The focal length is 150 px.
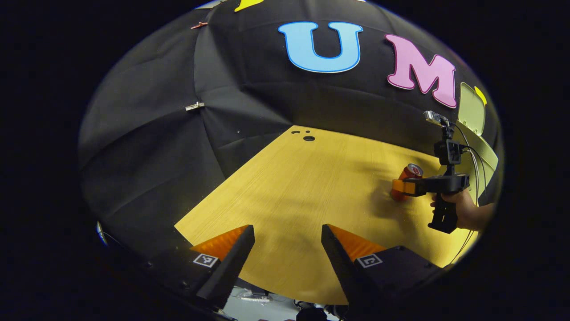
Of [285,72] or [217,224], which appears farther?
[285,72]

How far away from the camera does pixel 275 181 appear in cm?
41.2

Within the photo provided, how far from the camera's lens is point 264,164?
1.593 ft

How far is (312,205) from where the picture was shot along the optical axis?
0.333 m

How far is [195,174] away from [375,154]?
34.73 inches

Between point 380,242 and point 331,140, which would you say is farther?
point 331,140

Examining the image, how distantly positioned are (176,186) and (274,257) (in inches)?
24.99

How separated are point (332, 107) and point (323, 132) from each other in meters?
0.180

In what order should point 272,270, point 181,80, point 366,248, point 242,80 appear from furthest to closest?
point 242,80 → point 181,80 → point 272,270 → point 366,248

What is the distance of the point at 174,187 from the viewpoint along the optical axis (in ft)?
1.813

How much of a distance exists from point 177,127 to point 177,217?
0.544m

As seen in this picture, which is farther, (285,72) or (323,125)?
(323,125)

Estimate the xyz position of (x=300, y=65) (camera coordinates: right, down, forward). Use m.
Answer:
(0.058, -0.452, 0.437)

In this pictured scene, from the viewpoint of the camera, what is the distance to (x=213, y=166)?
749 millimetres

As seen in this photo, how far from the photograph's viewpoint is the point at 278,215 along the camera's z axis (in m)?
0.314

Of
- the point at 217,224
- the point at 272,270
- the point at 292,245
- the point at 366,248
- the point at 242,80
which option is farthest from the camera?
the point at 242,80

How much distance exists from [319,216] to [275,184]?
159 millimetres

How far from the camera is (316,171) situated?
44.4 centimetres

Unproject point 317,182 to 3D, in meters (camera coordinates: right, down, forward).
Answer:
(0.091, 0.056, 0.404)

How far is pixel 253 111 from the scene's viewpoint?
683 millimetres

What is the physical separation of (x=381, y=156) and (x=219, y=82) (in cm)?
84.9

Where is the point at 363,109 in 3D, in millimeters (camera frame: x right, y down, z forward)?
(322, -261, 487)

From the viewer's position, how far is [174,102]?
0.431 meters
